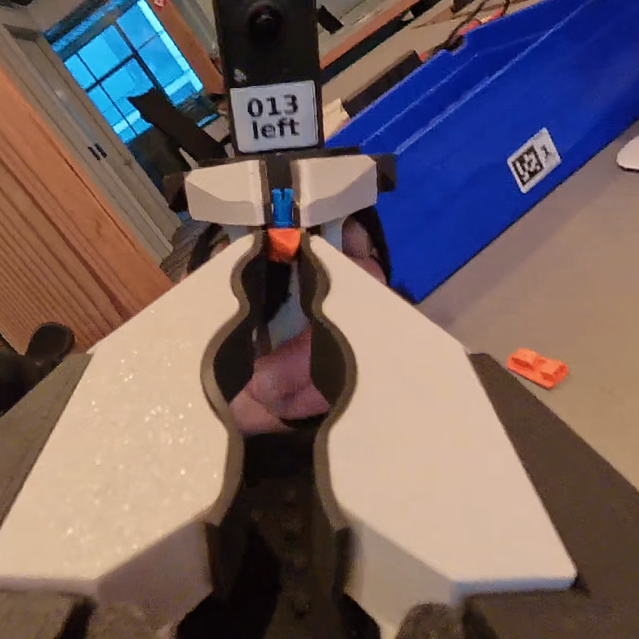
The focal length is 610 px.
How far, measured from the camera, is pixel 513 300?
0.38 m

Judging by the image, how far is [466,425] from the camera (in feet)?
0.28

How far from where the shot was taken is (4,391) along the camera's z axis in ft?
1.29

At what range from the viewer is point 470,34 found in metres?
0.62

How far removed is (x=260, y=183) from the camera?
0.15m

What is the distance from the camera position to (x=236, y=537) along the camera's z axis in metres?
0.31

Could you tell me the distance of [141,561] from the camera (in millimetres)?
65

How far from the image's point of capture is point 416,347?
0.10 metres

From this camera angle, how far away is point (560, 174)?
466 millimetres
